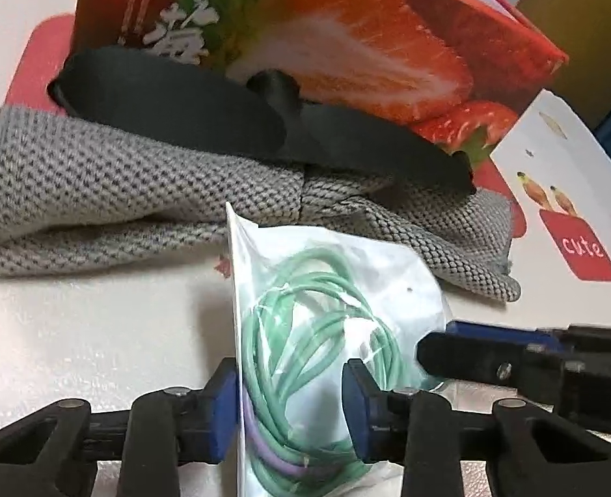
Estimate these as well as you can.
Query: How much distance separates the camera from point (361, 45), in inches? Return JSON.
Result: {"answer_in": 10.1}
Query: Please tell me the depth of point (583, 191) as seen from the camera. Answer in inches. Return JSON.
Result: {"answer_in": 19.1}
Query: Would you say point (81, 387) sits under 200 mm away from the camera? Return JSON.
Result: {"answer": true}
